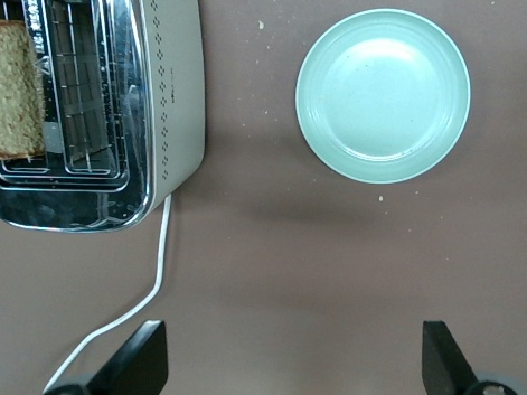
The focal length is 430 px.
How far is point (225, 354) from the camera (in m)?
0.614
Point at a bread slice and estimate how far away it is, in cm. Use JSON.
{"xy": [2, 102], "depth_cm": 32.8}
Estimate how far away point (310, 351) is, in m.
0.612
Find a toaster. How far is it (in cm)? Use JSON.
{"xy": [110, 12], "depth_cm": 32.3}
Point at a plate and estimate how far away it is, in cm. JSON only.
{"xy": [383, 88], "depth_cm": 51.0}
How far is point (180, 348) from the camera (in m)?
0.613
